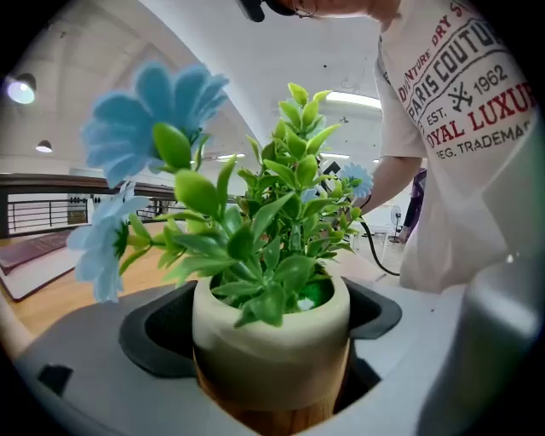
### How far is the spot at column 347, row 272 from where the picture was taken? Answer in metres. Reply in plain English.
The spot at column 347, row 272 sits about 0.26 m away.

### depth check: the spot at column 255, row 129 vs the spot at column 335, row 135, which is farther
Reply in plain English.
That's the spot at column 335, row 135.

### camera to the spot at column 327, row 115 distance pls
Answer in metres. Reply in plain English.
It's 2.56 m away.

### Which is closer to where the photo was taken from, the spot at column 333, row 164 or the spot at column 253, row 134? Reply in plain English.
I'd say the spot at column 333, row 164.

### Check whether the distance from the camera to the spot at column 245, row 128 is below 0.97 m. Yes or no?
no

